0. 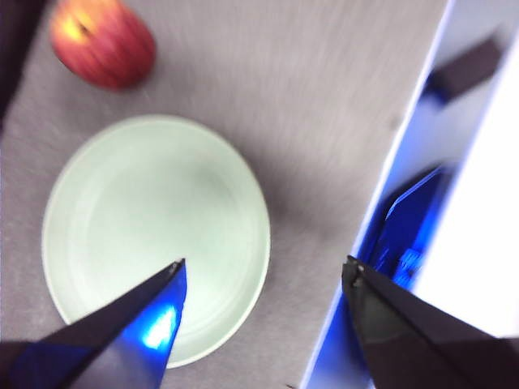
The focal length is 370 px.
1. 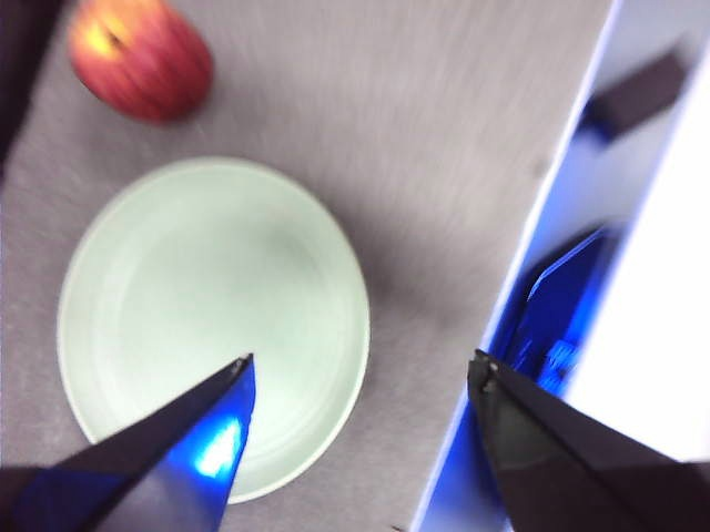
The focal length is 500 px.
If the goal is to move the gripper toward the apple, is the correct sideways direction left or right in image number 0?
left
